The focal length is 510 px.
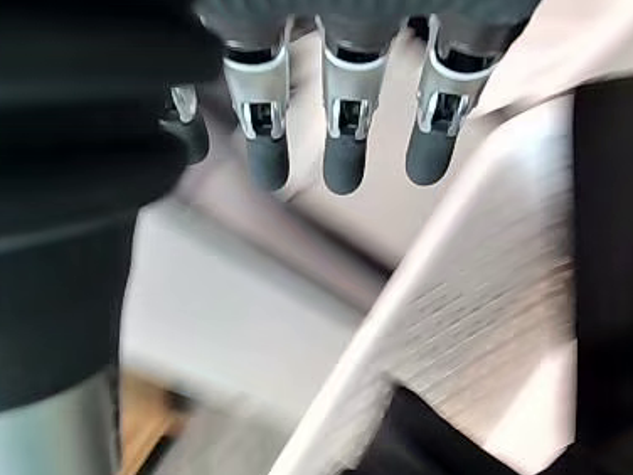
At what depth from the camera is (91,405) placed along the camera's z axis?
88mm

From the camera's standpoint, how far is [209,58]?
65 millimetres

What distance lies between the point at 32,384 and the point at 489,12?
0.085 metres

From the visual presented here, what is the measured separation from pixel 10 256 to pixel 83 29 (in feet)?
0.089

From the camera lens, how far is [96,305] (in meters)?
0.074

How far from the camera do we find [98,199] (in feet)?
0.206

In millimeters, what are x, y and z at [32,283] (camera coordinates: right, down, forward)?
(-35, 6, 63)

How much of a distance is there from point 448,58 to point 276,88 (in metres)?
0.051

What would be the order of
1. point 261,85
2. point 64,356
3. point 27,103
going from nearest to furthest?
point 27,103
point 64,356
point 261,85

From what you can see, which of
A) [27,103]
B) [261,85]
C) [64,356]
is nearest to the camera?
[27,103]

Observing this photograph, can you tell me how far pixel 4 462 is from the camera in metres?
0.081

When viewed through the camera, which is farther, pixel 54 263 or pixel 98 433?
pixel 98 433

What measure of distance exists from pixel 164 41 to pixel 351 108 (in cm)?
11.7

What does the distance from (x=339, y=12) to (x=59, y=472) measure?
3.52 inches

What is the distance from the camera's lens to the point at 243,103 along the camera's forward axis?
0.157m

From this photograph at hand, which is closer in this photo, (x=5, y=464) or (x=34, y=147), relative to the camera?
(x=34, y=147)

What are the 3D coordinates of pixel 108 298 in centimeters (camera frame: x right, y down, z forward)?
(-3.2, 1.0, 7.7)

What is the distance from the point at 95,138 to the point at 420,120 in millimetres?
139

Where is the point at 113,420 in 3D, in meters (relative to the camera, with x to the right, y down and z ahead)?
(-0.041, 0.037, 0.098)

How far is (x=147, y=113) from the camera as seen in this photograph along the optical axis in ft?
0.211

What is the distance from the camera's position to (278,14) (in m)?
0.076

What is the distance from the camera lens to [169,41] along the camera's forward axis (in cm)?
6.0
